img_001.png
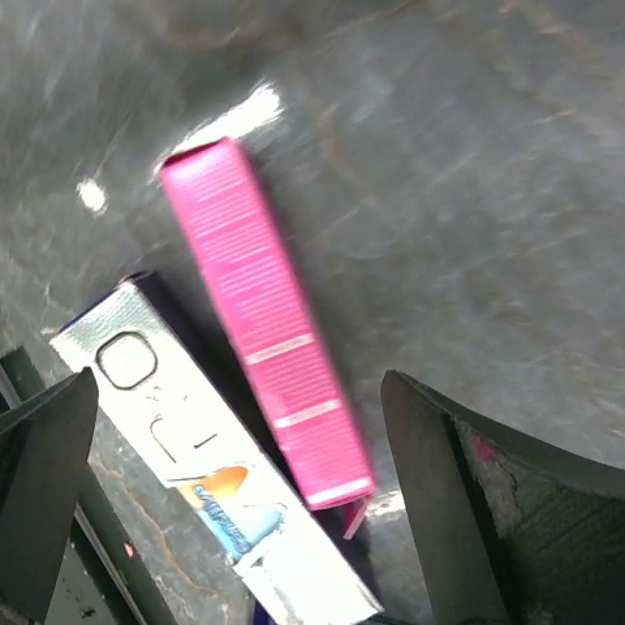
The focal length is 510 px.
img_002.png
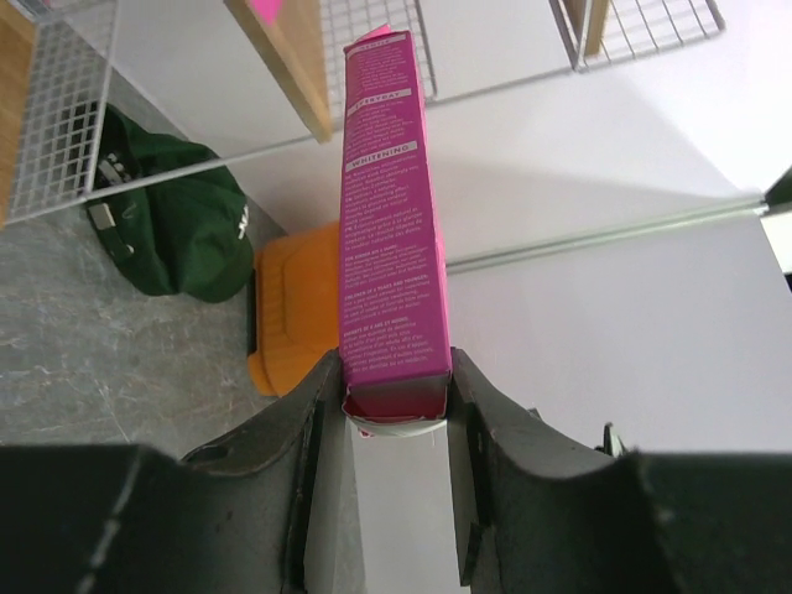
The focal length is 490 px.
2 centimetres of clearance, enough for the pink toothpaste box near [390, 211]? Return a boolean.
false
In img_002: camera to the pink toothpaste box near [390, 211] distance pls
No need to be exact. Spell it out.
sixteen centimetres
